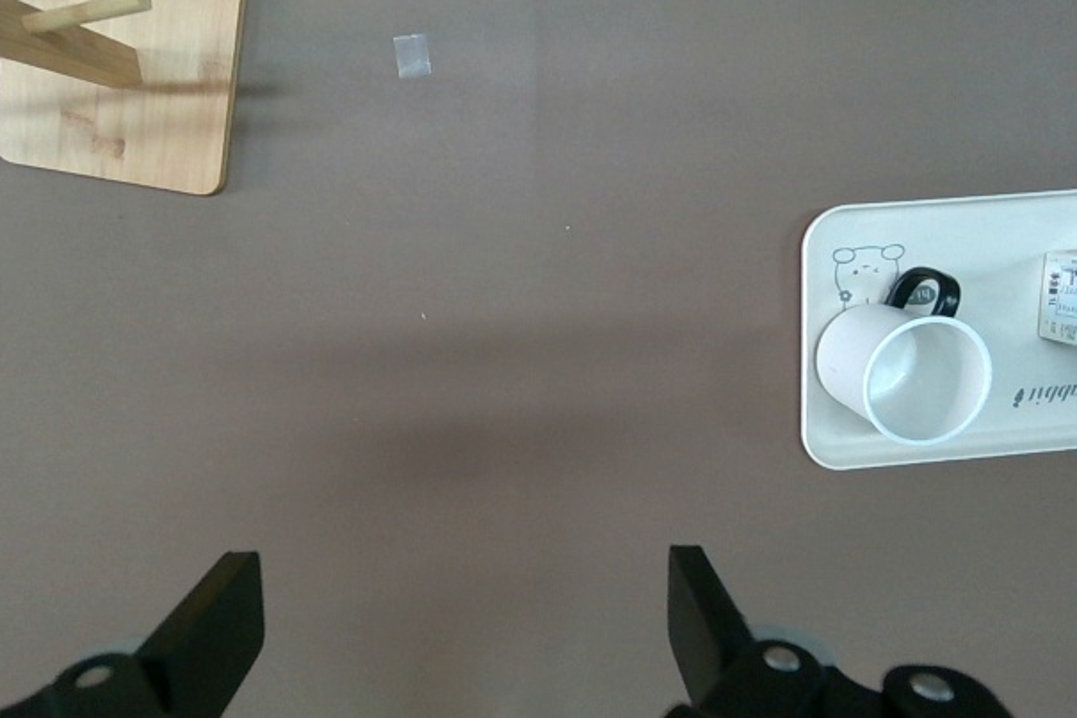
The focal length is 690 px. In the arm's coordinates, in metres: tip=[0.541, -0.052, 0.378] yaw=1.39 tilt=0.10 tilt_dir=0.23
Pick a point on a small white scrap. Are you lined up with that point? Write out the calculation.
Small white scrap: at (413, 65)
Going straight down, the gripper lands at: (480, 297)
Offset right in the image ~ -0.045 m
Offset up in the image ~ 0.175 m
Image right, in the arm's axes = (cos(yaw), sin(yaw)) = (cos(1.39), sin(1.39)) = (0.180, 0.984)
Image up, in the arm's axes = (-sin(yaw), cos(yaw)) = (-0.984, 0.180)
Move = offset right * image right + offset up * image up = -0.045 * (0.180, 0.984) + 0.175 * (-0.984, 0.180) = (-0.180, -0.013) m
New position = tip + move = (0.541, -0.052) + (-0.180, -0.013) = (0.361, -0.065) m
Length of the move = sqrt((-0.180)**2 + (-0.013)**2) = 0.180 m
Lined up (within 0.02 m)? 0.180 >= 0.02, so no
